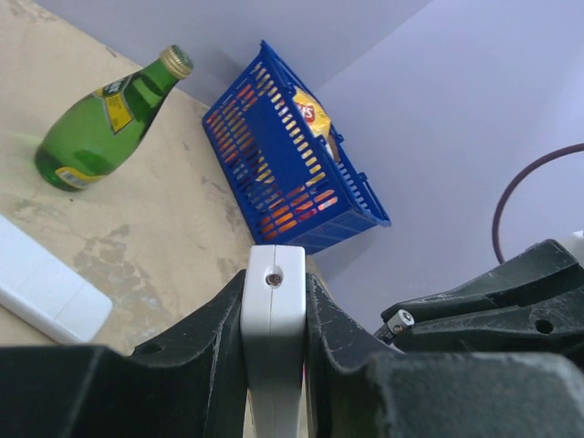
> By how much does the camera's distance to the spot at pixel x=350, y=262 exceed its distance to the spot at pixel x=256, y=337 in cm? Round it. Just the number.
77
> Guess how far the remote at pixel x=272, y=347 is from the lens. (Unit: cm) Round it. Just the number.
11
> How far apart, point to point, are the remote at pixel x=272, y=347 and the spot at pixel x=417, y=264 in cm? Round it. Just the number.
76
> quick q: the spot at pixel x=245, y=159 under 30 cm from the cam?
No.
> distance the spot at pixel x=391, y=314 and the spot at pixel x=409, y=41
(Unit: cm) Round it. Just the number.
89
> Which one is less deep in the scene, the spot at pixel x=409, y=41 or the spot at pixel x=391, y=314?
spot at pixel x=391, y=314
